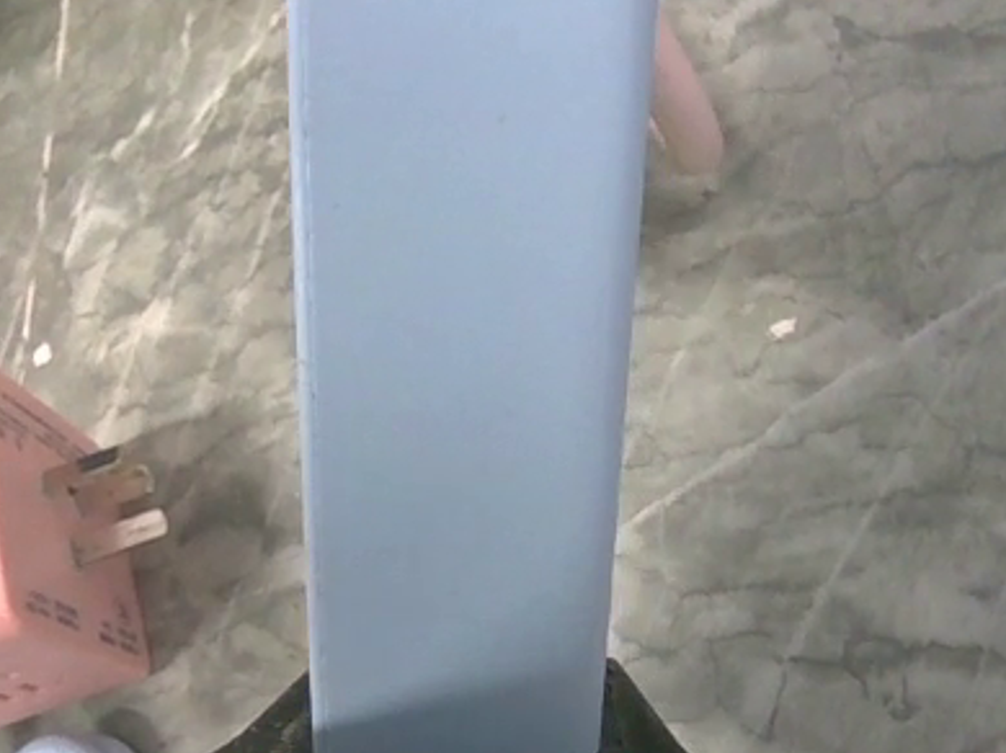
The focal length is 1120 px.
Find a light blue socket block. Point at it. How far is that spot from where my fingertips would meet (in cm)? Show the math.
Where the fingertips would meet: pixel (472, 680), depth ≈ 14.9 cm
Light blue socket block: pixel (468, 29), depth ≈ 8.1 cm
Ahead = object depth - fingertip depth = 8.1 - 14.9 = -6.8 cm
Right of the fingertips ≈ 0.2 cm
Down from the fingertips ≈ -5.5 cm
Straight-line distance = sqrt(ahead^2 + right^2 + down^2) = sqrt((-6.8)^2 + 0.2^2 + (-5.5)^2) = 8.7 cm
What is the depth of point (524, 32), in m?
0.081
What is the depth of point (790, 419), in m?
0.175
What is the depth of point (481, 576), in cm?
9.7
